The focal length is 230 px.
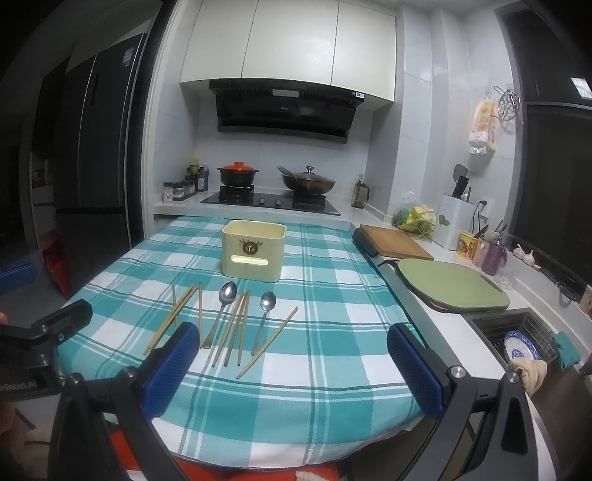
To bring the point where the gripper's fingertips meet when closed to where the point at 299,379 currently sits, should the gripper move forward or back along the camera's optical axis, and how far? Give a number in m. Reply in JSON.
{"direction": "forward", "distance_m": 0.192}

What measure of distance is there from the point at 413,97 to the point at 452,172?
1.513 ft

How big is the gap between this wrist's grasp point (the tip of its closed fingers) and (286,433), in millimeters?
225

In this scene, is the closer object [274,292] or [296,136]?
[274,292]

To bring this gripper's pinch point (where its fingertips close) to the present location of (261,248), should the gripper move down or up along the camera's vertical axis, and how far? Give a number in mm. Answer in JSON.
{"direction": "up", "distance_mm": 54}

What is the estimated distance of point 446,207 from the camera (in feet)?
2.874

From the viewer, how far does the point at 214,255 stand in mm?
697

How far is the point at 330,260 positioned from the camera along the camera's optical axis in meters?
0.763

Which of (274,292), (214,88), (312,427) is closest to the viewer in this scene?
(312,427)

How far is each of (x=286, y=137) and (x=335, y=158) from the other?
0.372 meters

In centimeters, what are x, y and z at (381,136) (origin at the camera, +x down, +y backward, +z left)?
(-75.1, -121.2, -56.2)

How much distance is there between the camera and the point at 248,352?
365 mm

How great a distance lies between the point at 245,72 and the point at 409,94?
895 mm

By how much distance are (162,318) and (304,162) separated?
1.387 meters

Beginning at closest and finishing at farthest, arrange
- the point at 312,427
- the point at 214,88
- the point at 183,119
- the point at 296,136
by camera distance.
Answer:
the point at 312,427, the point at 214,88, the point at 183,119, the point at 296,136

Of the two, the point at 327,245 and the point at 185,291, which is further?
the point at 327,245

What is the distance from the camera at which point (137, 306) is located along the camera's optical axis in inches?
16.30

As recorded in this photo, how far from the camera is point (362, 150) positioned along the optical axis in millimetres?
1450

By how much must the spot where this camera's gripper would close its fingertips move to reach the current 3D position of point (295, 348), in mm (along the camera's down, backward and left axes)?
(130, -259, -5)

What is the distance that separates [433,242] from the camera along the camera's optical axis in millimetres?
961

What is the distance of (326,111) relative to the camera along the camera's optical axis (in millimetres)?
1190

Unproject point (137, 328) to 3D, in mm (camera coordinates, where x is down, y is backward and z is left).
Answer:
(142, -355, 303)

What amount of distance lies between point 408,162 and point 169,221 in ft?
4.271

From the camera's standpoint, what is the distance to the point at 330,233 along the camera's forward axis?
3.420 feet

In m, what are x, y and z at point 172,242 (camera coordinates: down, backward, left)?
(-0.049, -0.749, 0.437)

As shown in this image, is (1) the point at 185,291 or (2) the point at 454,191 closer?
(1) the point at 185,291

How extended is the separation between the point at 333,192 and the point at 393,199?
1.806 ft
